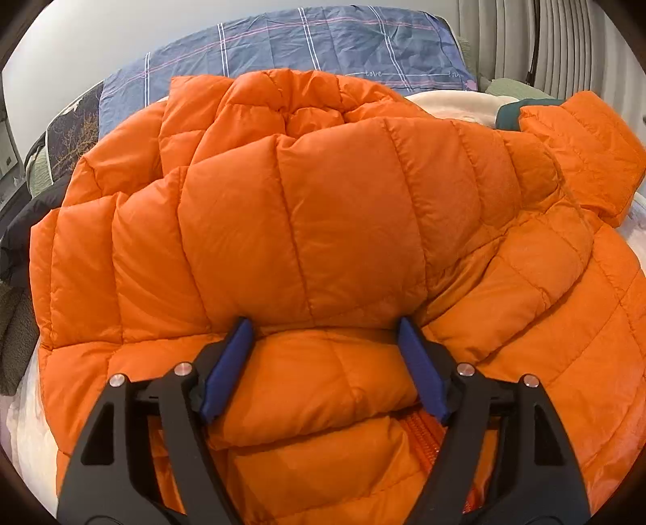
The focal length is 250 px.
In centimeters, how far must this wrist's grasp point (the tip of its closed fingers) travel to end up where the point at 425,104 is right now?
54.4

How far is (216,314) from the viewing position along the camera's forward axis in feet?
0.344

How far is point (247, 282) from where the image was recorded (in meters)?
0.101

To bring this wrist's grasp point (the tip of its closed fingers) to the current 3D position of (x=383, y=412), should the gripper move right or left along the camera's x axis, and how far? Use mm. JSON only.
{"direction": "right", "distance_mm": 24}

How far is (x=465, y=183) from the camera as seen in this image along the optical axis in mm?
108

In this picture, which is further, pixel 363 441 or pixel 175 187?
pixel 175 187

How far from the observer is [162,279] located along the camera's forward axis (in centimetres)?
10.1

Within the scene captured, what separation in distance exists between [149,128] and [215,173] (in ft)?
0.291

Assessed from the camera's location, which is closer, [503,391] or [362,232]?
[503,391]

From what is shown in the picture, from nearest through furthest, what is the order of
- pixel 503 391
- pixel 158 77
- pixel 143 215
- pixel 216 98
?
1. pixel 503 391
2. pixel 143 215
3. pixel 216 98
4. pixel 158 77

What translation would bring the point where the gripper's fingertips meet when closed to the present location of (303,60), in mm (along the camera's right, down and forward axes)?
(-66, -712, 529)

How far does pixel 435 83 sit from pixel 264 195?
3.258 feet

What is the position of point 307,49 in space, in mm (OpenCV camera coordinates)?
(-57, -732, 651)

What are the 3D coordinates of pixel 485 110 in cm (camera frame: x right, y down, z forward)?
(40.1, -36.0, 43.3)

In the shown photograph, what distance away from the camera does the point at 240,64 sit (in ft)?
2.068

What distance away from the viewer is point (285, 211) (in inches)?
3.91

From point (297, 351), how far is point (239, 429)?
0.040 metres

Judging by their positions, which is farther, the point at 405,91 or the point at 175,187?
the point at 405,91

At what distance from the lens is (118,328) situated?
0.309ft

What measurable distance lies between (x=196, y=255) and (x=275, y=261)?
38mm

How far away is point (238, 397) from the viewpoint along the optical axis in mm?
73

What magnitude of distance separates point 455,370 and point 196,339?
0.359ft

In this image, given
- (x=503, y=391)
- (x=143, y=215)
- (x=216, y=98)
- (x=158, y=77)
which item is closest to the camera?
(x=503, y=391)

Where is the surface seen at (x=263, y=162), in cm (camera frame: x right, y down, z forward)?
(-2.5, -4.0, 9.8)

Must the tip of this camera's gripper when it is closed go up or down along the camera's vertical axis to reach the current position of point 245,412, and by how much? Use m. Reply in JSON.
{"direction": "down", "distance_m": 0.018}

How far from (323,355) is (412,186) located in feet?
0.267

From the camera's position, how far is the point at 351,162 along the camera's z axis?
3.90 inches
